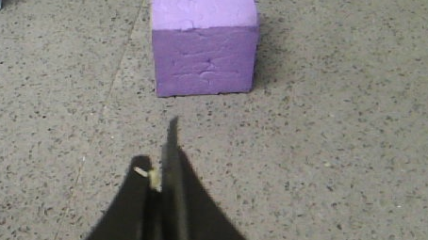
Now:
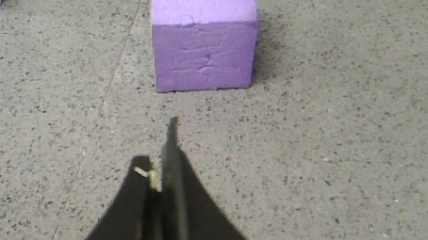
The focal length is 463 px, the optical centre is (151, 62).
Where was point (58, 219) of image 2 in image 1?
[58, 226]
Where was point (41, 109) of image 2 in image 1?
[41, 114]
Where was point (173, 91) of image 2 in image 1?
[174, 96]
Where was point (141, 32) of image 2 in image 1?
[142, 36]
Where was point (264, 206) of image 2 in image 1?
[265, 212]
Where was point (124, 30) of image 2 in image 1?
[125, 34]
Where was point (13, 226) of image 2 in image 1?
[13, 232]
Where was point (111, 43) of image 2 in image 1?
[111, 48]
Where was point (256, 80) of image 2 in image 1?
[257, 84]
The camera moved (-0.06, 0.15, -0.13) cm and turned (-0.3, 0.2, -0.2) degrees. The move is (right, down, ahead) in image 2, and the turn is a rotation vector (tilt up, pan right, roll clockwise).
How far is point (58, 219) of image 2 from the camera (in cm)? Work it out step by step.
Match in image 1: (58, 226)
Lens distortion: small
Corrected for the turn = (58, 226) rotated by (0.3, -0.2, 0.2) degrees = (56, 223)
Parallax in y = 223 - 219 = 4 px, too small to triangulate
Depth by eye: about 24.2 cm
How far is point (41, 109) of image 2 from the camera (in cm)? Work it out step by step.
Match in image 1: (41, 114)
Lens distortion: small
Corrected for the turn = (41, 114) rotated by (0.3, -0.2, 0.2) degrees = (39, 111)
Parallax in x = 39 - 41 = -2 px, too small to triangulate
Depth by eye: about 29.0 cm
